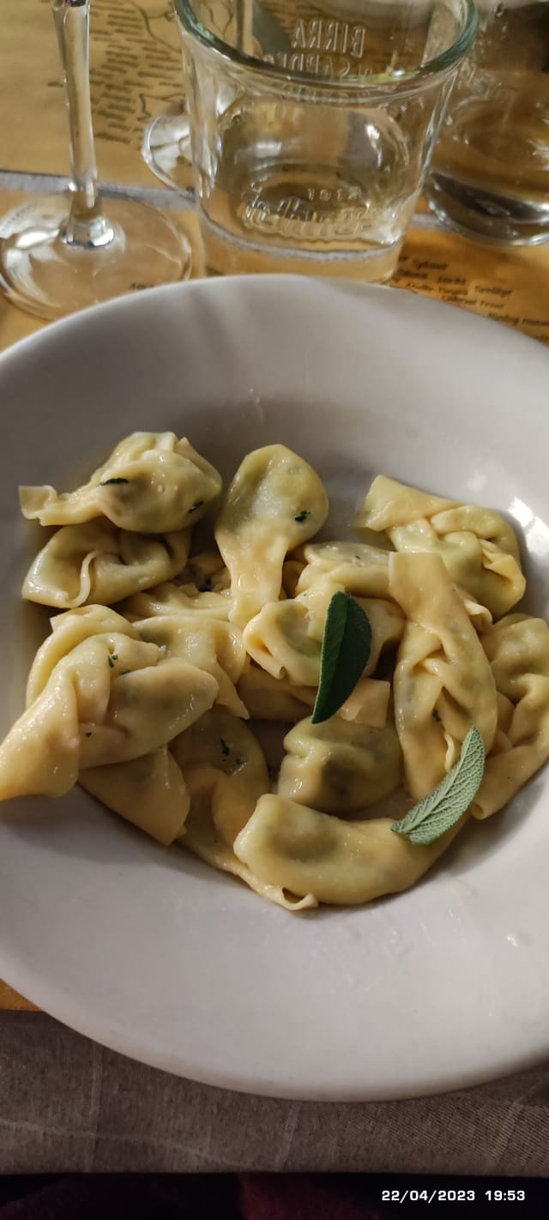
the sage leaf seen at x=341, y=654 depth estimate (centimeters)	42.8
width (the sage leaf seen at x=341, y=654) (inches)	0.5
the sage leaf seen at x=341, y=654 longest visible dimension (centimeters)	3.7
